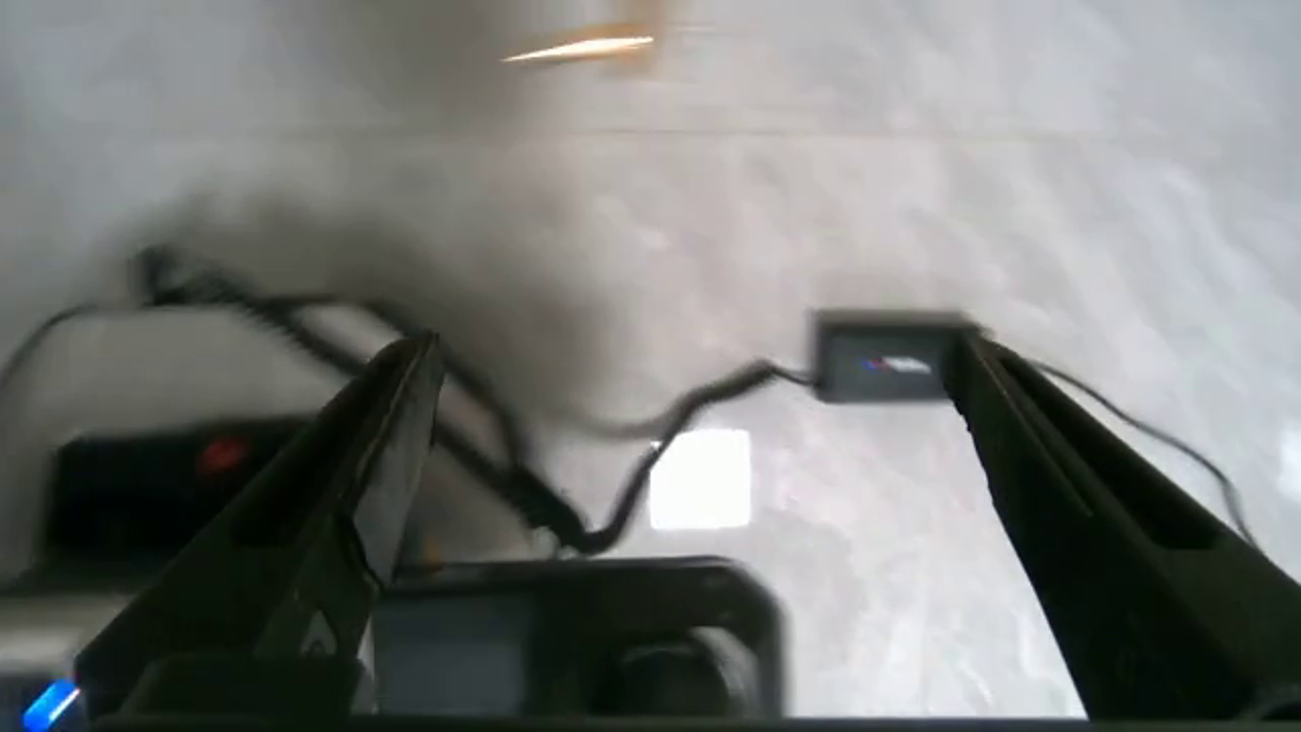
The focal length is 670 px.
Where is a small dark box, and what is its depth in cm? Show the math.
Pixel: (883, 348)
Edge pixels: (896, 312), (896, 401)
Size in pixels = 401 - 312 = 89 px
True size ≈ 10.9 cm
Depth = focal length · true size / size in pixels = 670 · 10.9 / 89 = 82.1 cm
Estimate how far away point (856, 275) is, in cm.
80.2
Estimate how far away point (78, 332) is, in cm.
52.6
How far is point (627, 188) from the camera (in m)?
0.764
